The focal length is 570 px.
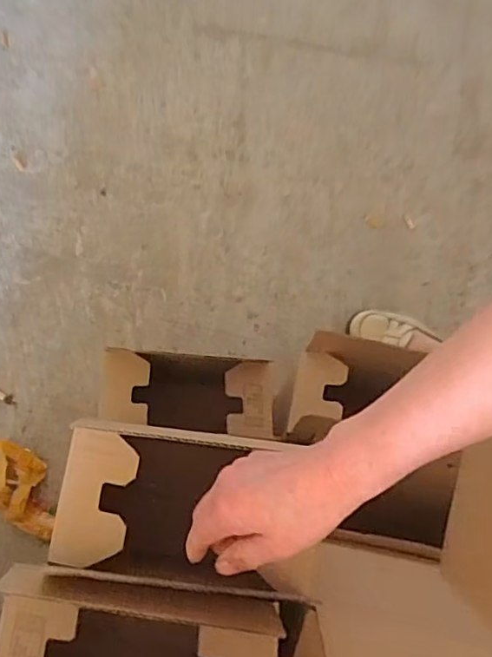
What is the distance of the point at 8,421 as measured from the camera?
0.883 meters

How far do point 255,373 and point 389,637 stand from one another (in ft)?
1.242

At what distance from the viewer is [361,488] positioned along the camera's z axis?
371 mm

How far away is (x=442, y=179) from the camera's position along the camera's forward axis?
3.762 ft

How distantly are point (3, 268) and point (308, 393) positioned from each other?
0.581 metres

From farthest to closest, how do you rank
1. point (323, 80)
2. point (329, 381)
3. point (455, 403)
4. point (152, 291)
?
1. point (323, 80)
2. point (152, 291)
3. point (329, 381)
4. point (455, 403)

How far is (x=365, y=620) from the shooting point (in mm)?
483

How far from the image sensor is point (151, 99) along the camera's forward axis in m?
1.189

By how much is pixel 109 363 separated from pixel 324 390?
29.0cm

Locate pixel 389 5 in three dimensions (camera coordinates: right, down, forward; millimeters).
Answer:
(300, -691, 1309)

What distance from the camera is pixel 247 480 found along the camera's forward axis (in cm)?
39.5

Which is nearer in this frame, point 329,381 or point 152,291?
point 329,381

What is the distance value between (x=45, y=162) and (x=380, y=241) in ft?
2.116

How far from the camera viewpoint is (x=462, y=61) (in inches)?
49.64

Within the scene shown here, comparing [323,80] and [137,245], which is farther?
[323,80]

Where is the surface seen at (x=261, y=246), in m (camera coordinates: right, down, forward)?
(0.025, -0.146, 1.057)

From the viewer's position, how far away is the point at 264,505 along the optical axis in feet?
1.244

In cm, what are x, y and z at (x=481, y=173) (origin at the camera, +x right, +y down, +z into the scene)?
(44.4, -29.5, 117.7)

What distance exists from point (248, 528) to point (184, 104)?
106.2cm

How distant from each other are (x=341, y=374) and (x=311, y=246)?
1.161 feet

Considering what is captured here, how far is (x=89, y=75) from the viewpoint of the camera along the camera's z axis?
1.179 meters

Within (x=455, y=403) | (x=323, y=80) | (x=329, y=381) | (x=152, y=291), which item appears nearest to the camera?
(x=455, y=403)

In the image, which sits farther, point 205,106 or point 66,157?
point 205,106
